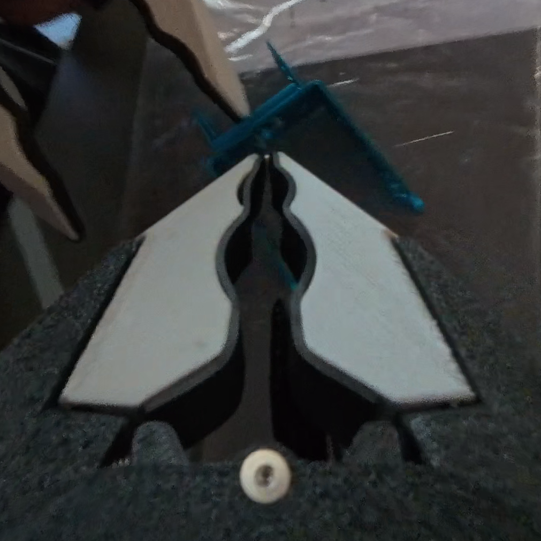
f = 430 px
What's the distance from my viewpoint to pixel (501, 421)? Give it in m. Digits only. 0.065
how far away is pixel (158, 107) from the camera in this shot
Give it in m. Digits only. 0.199
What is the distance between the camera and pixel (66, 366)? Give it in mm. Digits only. 72
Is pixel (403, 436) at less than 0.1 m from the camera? yes
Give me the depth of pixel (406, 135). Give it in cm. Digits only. 17.3
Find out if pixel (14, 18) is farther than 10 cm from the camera yes
